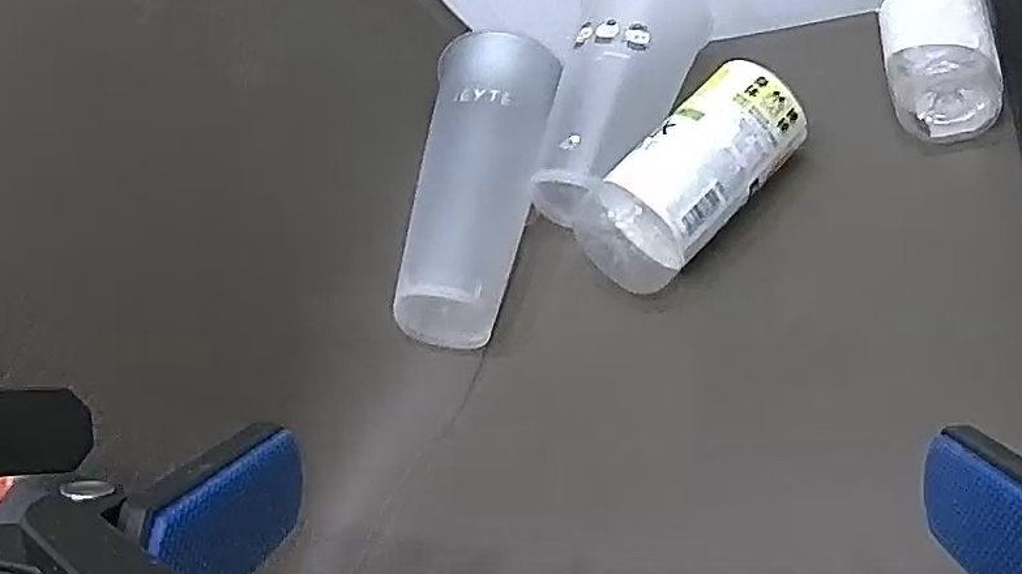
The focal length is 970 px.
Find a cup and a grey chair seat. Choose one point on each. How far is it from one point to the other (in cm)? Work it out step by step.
Cup: pixel (499, 81), depth: about 56.7 cm
Grey chair seat: pixel (77, 45), depth: about 40.3 cm
Difference in the image plane: about 18.6 cm
Depth difference = 56.7 - 40.3 = 16.4 cm
Total distance = sqrt(difference in the image plane^2 + depth difference^2) = sqrt(18.6^2 + 16.4^2) = 24.8 cm
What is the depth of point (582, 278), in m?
0.523
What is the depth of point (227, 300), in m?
0.442
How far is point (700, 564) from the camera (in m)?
0.378
